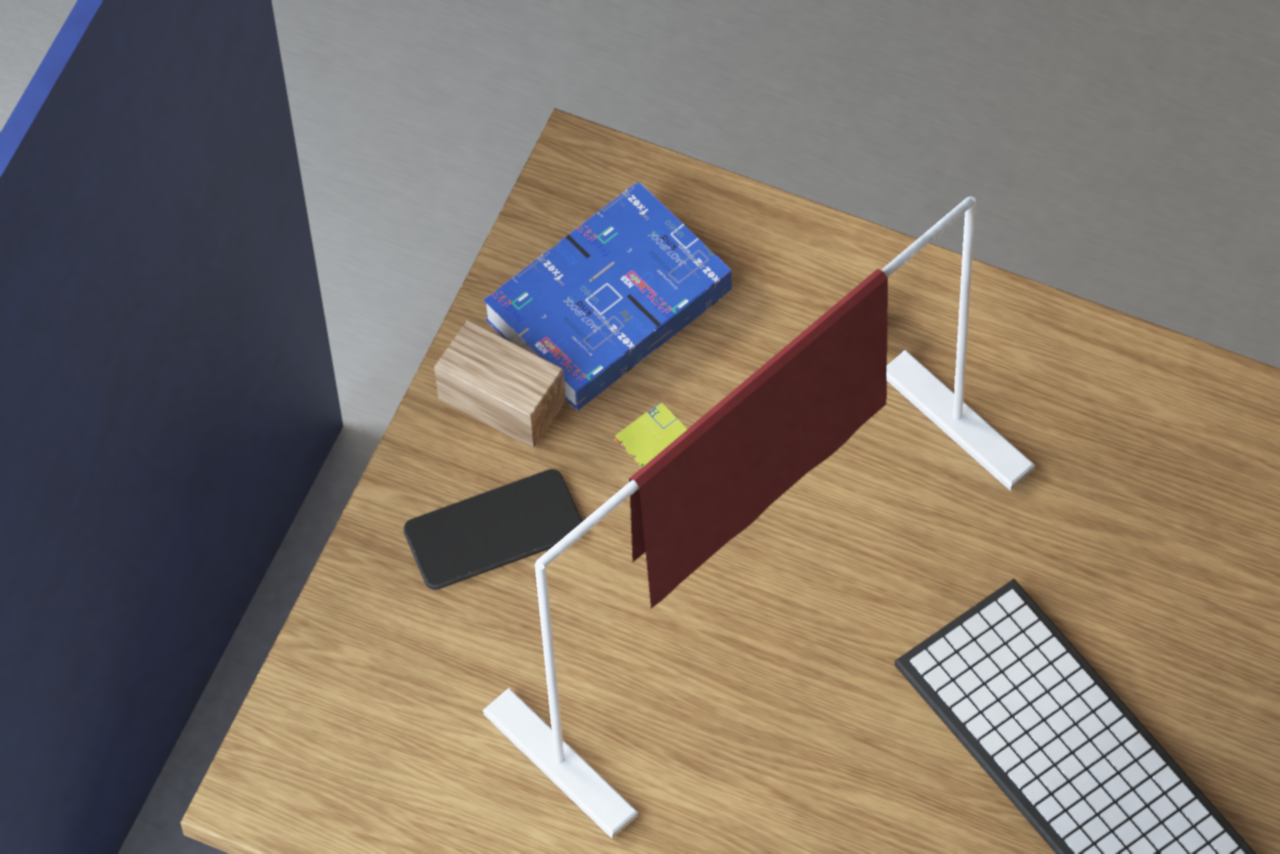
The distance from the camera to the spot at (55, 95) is 4.11 meters.
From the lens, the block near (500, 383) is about 4.28 meters away.
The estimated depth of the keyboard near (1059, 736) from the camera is 4.15 meters.
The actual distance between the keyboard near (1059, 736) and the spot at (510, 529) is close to 0.51 meters.
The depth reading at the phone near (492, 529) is 4.27 meters.
